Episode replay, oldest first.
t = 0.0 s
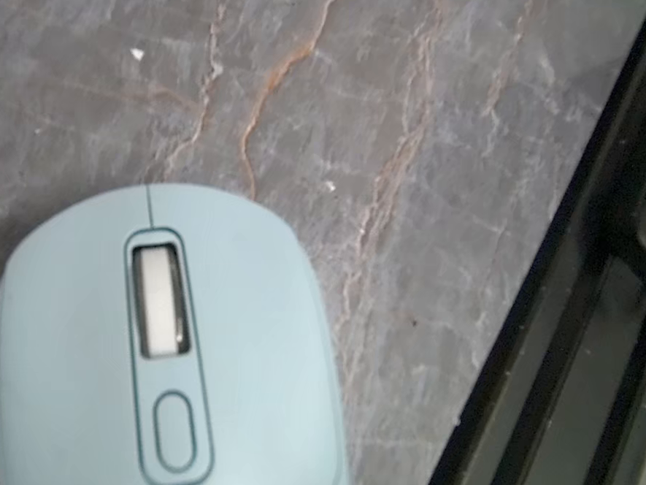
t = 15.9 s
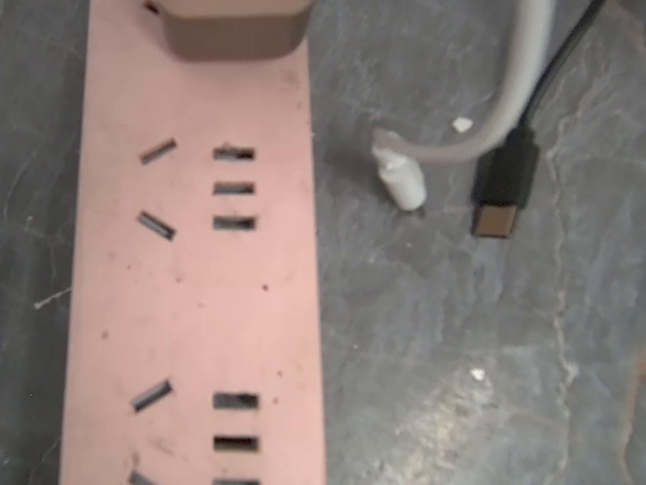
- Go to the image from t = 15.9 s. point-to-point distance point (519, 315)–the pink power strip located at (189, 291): 83 mm
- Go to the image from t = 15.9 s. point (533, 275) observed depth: 135 mm
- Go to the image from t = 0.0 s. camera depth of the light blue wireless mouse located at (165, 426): 64 mm
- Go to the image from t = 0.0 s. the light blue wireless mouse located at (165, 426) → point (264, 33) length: 109 mm
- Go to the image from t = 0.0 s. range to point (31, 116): 103 mm
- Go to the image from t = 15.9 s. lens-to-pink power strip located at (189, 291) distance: 82 mm
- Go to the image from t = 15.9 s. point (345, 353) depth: 118 mm
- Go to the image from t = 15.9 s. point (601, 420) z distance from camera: 130 mm
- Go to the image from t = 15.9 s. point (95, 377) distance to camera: 75 mm
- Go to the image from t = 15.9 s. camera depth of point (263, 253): 87 mm
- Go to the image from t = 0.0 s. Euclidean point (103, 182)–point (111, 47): 33 mm
